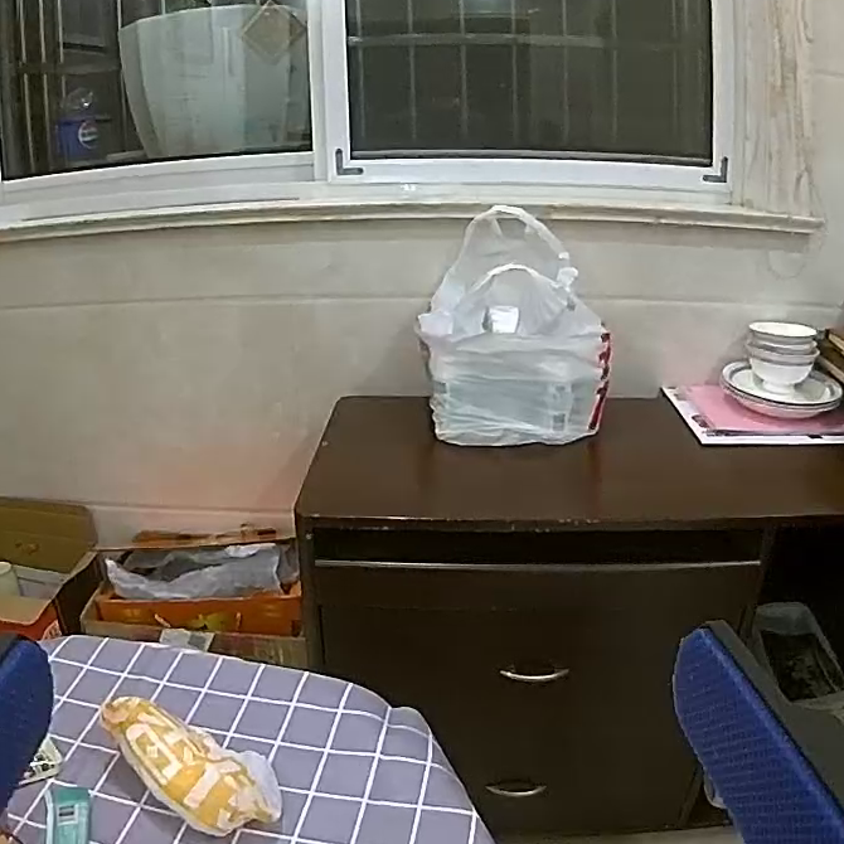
If claim one is that the white plastic bag near <519, 345> is narrower than the yellow wrapper and claim two is that the white plastic bag near <519, 345> is wider than the yellow wrapper, which is accurate, claim one or claim two?
claim two
If the ratio of the length of the yellow wrapper to the length of the white plastic bag near <519, 345> were reported as less than 1, would that be an error?
no
